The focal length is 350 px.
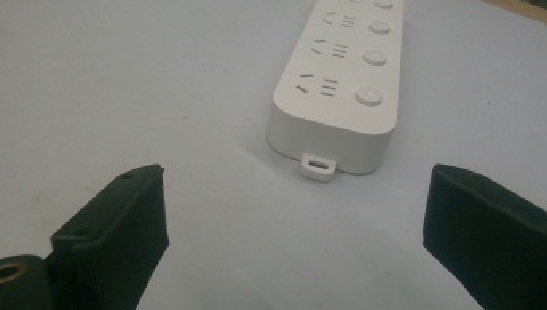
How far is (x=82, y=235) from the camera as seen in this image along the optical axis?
6.1cm

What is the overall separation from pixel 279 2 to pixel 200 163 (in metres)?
0.21

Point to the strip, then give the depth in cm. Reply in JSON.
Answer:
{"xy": [342, 74], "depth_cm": 20.3}

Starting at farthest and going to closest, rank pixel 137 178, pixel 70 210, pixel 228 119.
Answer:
pixel 228 119, pixel 70 210, pixel 137 178

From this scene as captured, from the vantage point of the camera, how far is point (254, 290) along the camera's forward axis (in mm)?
146

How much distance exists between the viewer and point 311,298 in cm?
14.6

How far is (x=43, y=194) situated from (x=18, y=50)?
0.14m

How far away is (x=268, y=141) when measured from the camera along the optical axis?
0.20m

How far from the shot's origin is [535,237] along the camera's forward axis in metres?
0.07

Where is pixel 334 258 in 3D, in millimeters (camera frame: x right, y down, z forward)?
(28, 47, 160)

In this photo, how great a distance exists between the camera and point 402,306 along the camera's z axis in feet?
0.48

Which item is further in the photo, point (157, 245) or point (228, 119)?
point (228, 119)

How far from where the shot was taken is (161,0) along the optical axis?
0.31m

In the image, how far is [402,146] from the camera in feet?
0.70

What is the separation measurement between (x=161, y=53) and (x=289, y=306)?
0.20 m

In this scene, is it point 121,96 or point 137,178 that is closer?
point 137,178

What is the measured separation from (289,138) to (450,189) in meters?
0.11

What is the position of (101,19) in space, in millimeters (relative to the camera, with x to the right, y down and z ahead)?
(-143, -112, 281)
